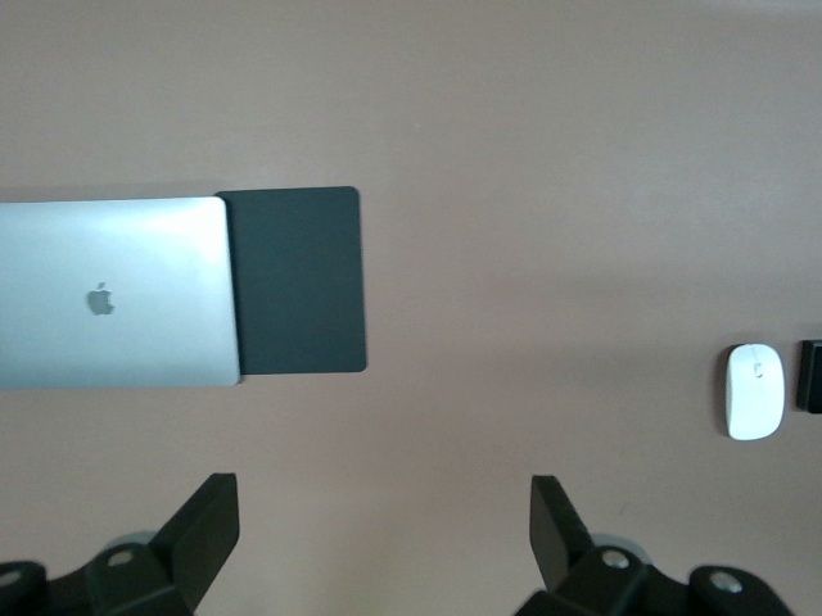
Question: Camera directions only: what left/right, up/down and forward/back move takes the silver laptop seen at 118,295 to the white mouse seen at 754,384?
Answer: right by 70.6 cm; down by 9.8 cm; back by 0.5 cm

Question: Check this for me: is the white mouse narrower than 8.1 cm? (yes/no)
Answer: yes

